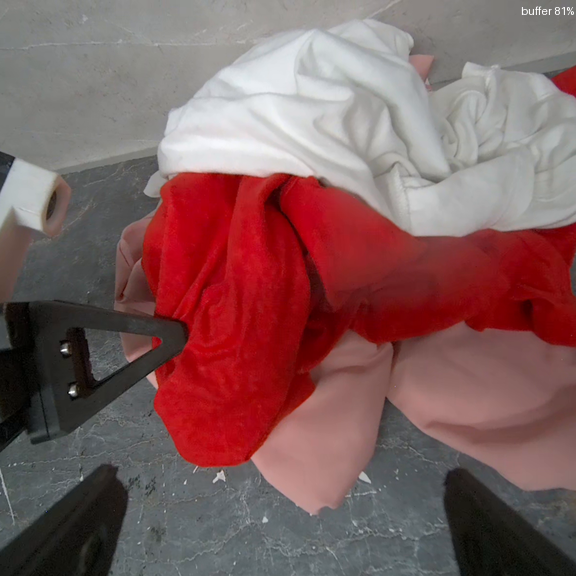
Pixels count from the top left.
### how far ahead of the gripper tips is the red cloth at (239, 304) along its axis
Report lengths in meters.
~0.092 m

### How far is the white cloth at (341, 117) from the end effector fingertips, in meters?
~0.161 m

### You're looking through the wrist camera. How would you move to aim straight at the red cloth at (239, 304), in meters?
0.022 m left and 0.004 m up

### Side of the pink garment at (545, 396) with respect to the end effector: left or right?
right

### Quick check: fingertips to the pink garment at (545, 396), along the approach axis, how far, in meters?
~0.084 m

